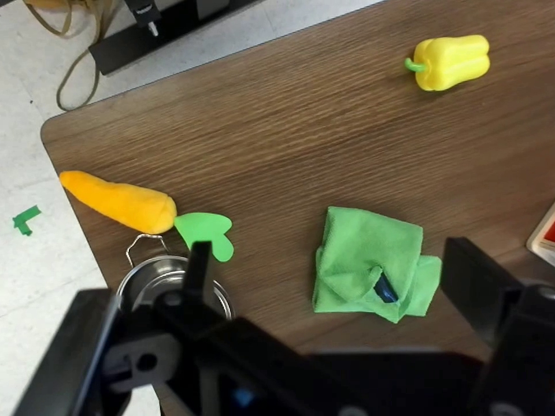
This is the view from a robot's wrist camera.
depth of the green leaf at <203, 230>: 40 cm
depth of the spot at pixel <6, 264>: 105 cm
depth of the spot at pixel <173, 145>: 40 cm
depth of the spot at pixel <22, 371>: 111 cm
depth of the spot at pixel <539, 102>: 44 cm
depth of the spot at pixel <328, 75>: 41 cm
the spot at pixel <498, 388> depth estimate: 7 cm
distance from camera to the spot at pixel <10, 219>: 103 cm
